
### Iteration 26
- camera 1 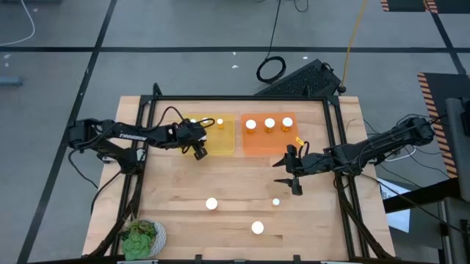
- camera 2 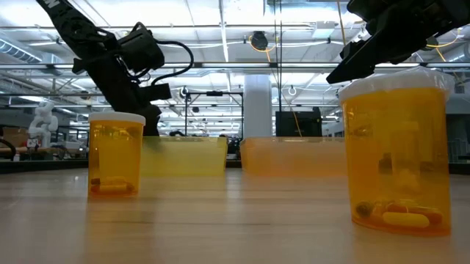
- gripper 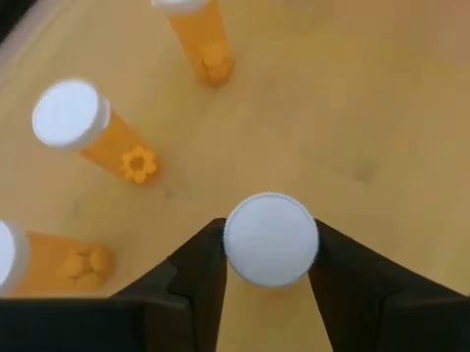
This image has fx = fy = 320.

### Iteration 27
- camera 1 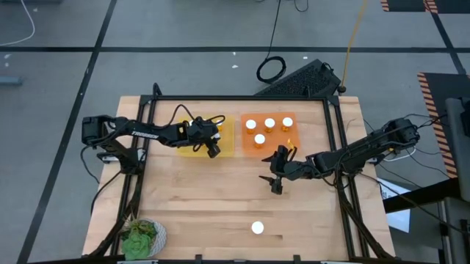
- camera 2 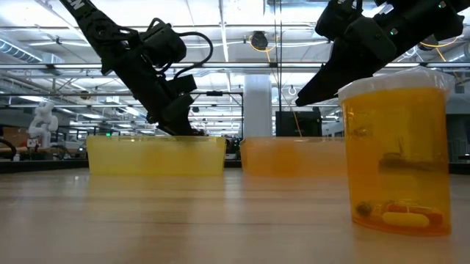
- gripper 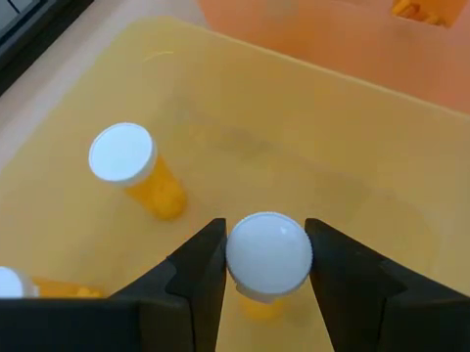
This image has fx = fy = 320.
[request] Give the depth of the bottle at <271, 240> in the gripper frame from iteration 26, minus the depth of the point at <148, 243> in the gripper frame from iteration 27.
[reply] -3.3 in
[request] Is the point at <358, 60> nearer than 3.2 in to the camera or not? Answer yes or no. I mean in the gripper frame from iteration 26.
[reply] No
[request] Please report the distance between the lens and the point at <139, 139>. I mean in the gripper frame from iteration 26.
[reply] Approx. 6.2 in
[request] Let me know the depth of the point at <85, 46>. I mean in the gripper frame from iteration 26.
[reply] Approx. 7.9 in
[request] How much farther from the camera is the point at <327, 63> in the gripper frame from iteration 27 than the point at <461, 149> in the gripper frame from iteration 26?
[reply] 1.3 in
